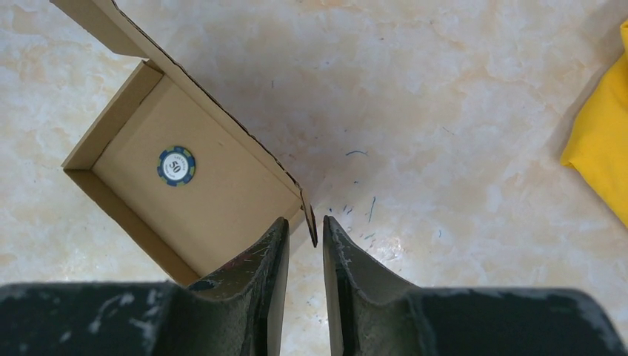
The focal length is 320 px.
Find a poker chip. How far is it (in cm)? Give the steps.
Location: (177, 165)
Edges: (172, 185), (180, 146)
Apparent size = sqrt((180 - 172)^2 + (185 - 146)^2) = 40 px
Actual size: about 4.0 cm
Distance = focal length * actual size / apparent size = 320 * 4.0 / 40 = 32.0 cm
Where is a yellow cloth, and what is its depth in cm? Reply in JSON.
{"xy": [596, 150], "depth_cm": 24.7}
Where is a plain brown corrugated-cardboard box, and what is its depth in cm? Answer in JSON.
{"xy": [195, 222], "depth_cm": 32.1}
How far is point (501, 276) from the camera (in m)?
0.291
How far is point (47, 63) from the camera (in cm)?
33.4
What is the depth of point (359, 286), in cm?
7.3
